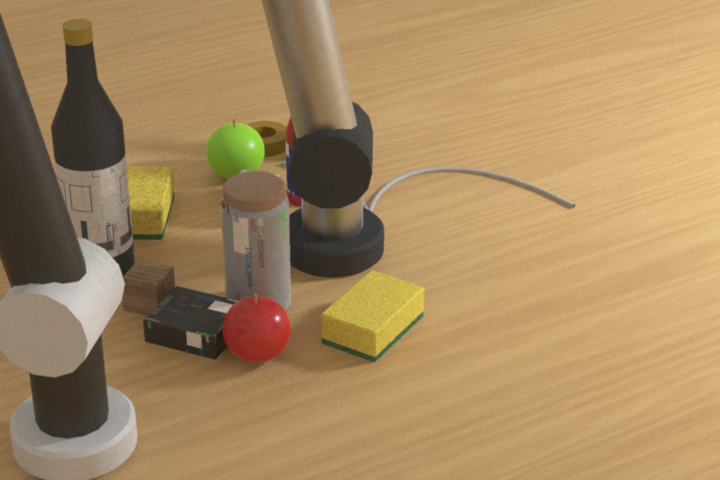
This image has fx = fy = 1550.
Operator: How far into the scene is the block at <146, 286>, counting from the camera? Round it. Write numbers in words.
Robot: One hundred sixty-five centimetres.
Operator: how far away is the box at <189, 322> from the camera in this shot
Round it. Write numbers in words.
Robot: One hundred sixty-one centimetres.
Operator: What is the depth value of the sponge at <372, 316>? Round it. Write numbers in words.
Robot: One hundred sixty-one centimetres.
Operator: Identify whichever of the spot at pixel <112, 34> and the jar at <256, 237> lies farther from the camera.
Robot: The spot at pixel <112, 34>.
